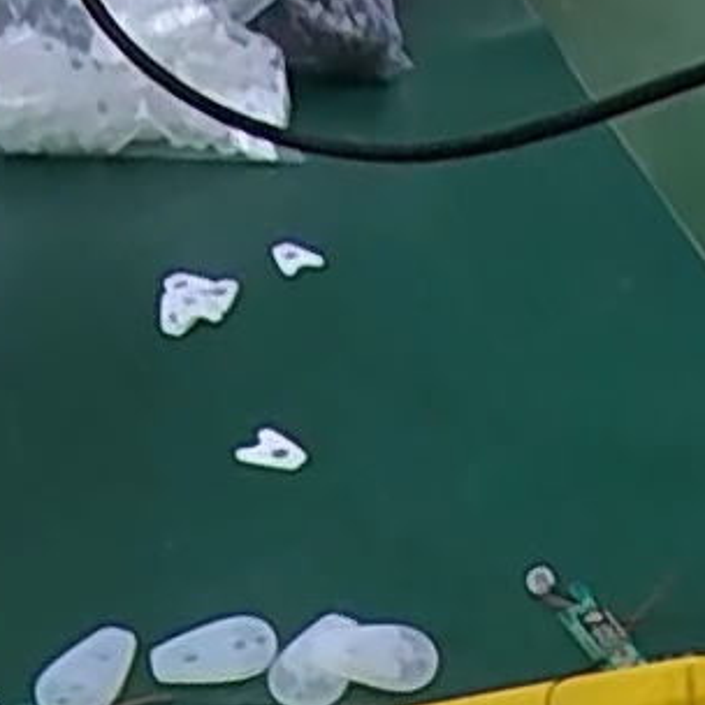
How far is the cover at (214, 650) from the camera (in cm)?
40.5
